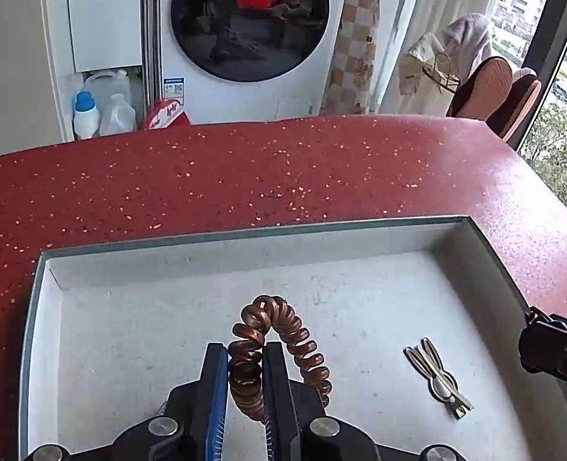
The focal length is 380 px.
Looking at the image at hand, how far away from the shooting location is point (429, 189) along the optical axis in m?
0.34

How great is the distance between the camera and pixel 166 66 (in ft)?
3.45

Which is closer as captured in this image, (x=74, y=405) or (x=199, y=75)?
(x=74, y=405)

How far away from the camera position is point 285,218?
0.28 m

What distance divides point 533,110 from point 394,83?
479mm

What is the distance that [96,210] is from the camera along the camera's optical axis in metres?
0.25

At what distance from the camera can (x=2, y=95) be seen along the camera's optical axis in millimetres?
678

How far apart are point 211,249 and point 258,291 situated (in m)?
0.04

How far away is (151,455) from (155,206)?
8.62 inches

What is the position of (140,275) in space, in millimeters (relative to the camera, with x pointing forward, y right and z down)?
(205, -83, 26)

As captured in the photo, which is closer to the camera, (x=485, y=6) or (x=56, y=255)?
(x=56, y=255)

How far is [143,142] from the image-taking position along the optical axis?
317 millimetres

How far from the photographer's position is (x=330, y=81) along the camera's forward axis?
4.360 ft

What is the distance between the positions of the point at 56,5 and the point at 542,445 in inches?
43.29

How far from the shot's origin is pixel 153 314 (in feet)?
0.65

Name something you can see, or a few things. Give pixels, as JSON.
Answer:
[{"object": "copper spiral hair tie", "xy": [272, 329]}]

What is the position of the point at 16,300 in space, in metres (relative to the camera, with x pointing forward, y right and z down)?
(0.187, -0.164, 0.041)

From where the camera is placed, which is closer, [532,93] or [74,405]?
[74,405]
